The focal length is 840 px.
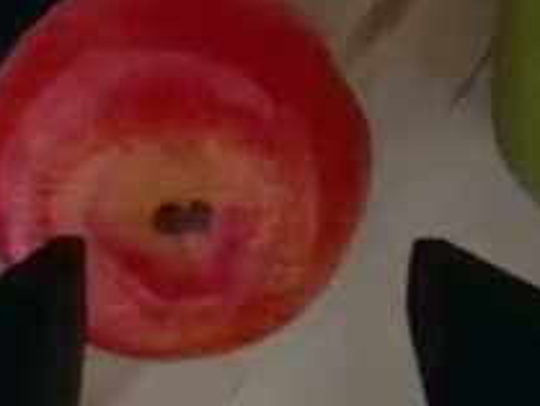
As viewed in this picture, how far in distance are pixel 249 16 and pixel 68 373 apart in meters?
0.067

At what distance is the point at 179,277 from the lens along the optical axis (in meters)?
0.142

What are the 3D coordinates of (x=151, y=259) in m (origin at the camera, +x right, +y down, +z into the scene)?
(-0.020, 0.009, 0.140)

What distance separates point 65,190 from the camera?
13.7cm

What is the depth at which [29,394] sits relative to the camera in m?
0.076

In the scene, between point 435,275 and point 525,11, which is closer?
point 435,275

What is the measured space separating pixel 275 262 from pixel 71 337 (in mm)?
53

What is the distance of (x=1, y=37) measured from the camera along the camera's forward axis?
186mm

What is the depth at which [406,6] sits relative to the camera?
0.200m

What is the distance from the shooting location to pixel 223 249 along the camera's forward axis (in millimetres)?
140

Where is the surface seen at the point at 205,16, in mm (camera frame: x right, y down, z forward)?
(-11, -30, 132)

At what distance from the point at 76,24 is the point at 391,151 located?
4.07 inches

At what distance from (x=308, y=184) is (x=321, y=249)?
13mm

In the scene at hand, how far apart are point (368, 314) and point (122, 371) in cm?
7.0

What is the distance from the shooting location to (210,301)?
0.145m

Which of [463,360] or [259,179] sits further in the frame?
[259,179]

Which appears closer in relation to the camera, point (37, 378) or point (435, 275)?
point (37, 378)

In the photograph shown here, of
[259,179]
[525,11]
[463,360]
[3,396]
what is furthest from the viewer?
[525,11]

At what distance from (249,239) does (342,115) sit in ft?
0.087

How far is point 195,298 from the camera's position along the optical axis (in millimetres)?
144

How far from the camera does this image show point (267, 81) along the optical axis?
133 millimetres

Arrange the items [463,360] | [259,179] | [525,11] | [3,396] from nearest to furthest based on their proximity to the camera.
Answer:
[3,396], [463,360], [259,179], [525,11]

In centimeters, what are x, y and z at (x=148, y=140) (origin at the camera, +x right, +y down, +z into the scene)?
(-1.9, -1.0, 13.0)
